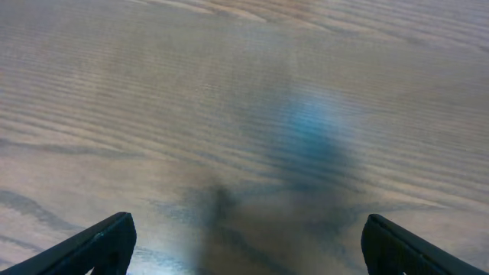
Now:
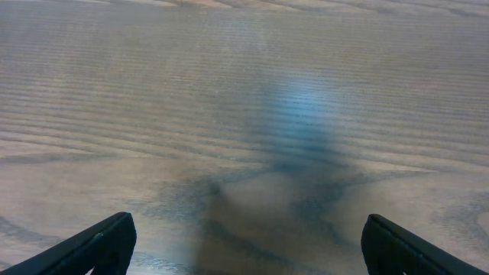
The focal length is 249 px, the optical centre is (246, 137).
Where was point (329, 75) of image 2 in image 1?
[355, 100]
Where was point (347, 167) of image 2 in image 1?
[364, 194]
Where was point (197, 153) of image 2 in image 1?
[222, 162]
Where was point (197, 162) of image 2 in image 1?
[221, 171]
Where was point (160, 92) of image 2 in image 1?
[191, 99]
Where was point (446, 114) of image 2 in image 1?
[466, 152]
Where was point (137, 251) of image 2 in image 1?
[157, 251]
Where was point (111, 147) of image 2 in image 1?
[141, 147]
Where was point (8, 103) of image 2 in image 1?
[48, 93]
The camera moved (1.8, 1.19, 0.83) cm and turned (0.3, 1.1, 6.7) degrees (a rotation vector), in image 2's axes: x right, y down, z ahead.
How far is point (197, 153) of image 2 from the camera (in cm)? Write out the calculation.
In image 1: (222, 162)
Lens distortion: small
With the camera's turn undone = (222, 162) rotated by (-0.3, -1.1, -6.7) degrees = (220, 166)
Disparity in x = 220 - 197 = 23 px
Pixels from centre = 220 - 246 = -26 px
Depth = (focal length * move right - pixels from centre * move ahead) / disparity = (249 * 1.8 - (-26) * 0.83) / 23 = (448.2 - (-21.58)) / 23 = 469.78 / 23 = 20.4 cm
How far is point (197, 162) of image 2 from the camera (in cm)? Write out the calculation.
In image 1: (221, 171)
Lens distortion: small
With the camera's turn undone = (221, 171) rotated by (-0.3, -1.1, -6.7) degrees = (220, 175)
Disparity in x = 220 - 197 = 23 px
Pixels from centre = 220 - 246 = -26 px
Depth = (focal length * move right - pixels from centre * move ahead) / disparity = (249 * 1.8 - (-26) * 0.83) / 23 = (448.2 - (-21.58)) / 23 = 469.78 / 23 = 20.4 cm
